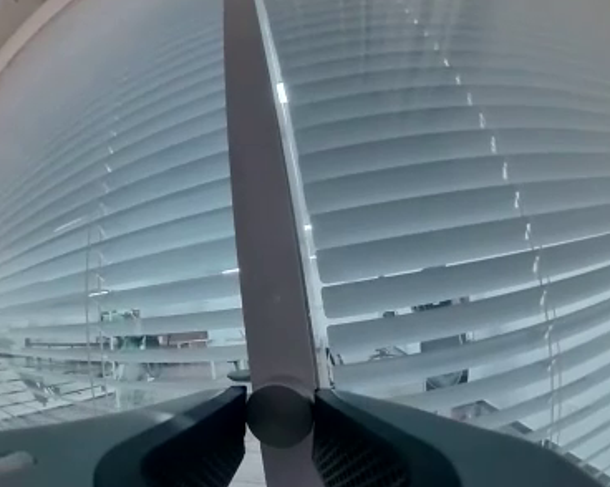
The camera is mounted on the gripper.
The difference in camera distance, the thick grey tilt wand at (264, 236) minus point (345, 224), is -2.9 cm.
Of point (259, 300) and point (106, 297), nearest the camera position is point (259, 300).
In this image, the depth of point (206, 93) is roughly 20.6 cm.
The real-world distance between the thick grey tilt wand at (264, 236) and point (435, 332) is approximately 10.6 cm.
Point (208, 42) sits 22.9 cm from the camera.
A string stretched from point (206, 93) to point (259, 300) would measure 20.3 cm.
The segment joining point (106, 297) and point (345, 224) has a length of 20.6 cm.
